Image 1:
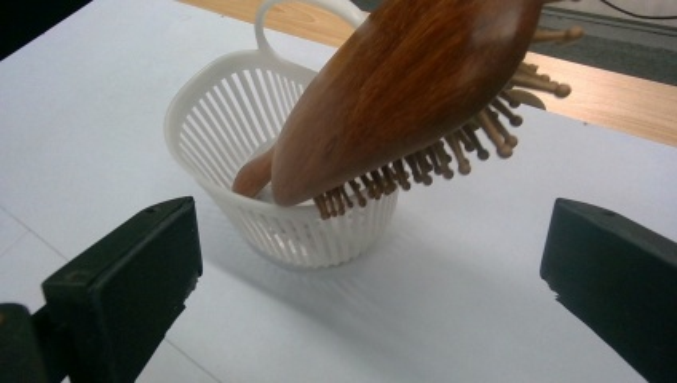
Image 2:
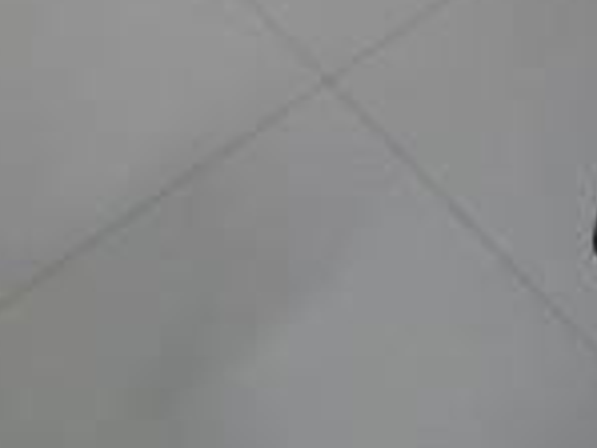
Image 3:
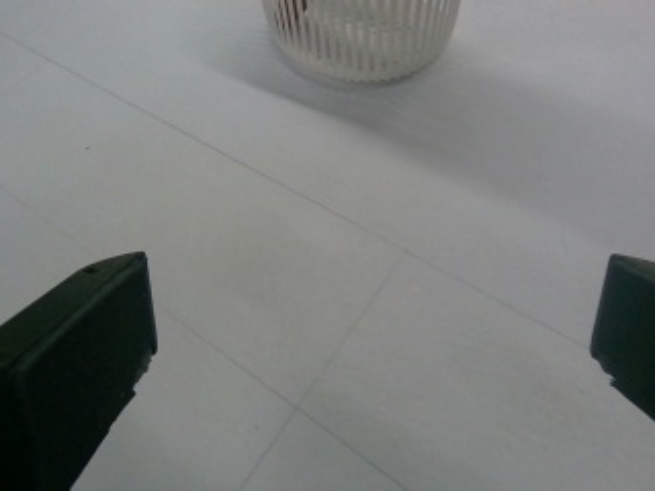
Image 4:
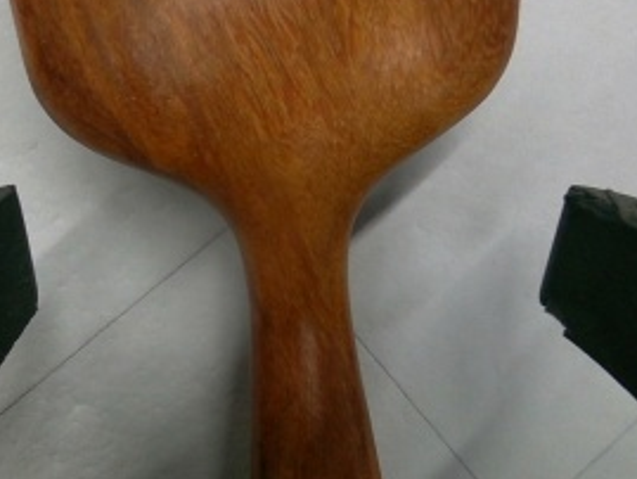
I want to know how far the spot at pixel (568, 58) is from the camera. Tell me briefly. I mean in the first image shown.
1174 mm, roughly.

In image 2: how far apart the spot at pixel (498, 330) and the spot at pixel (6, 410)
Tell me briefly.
roughly 110 mm

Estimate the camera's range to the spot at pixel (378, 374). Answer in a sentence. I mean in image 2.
Its depth is about 198 mm.

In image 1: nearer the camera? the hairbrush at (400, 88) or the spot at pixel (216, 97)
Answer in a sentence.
The hairbrush at (400, 88) is nearer.

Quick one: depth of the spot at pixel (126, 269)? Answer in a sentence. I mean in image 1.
The camera is 62 mm from the spot at pixel (126, 269).

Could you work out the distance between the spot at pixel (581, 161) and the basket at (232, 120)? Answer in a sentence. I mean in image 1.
It's about 264 mm.

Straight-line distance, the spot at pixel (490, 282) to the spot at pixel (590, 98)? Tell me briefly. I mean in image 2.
Approximately 62 mm.

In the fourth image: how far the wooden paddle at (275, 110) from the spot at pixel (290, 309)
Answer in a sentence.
The distance is about 27 mm.

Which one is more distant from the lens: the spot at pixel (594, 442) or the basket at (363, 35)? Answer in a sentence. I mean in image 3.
The farther one is the basket at (363, 35).

